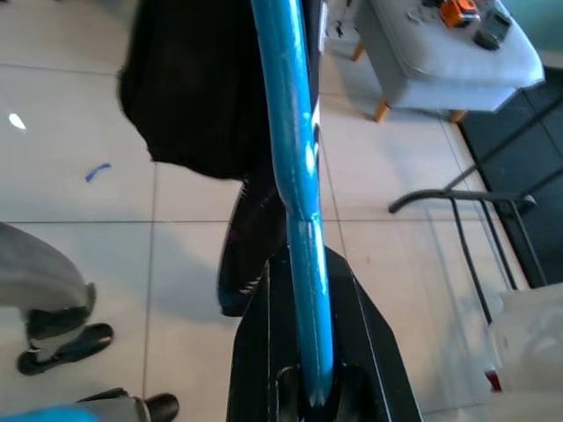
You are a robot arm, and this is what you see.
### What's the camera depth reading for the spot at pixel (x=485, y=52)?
I'd estimate 107.8 centimetres.

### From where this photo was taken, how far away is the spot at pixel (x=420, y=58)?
101.6 centimetres, roughly.

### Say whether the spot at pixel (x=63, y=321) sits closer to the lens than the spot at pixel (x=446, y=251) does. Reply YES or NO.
YES.

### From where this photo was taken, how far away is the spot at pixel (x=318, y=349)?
Maybe 6.5 centimetres.

